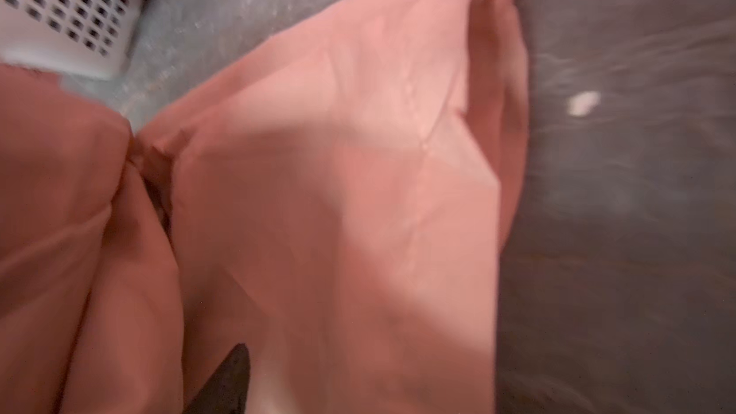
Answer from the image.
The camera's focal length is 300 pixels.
| finger-to-white perforated basket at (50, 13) gap | 334 mm. |
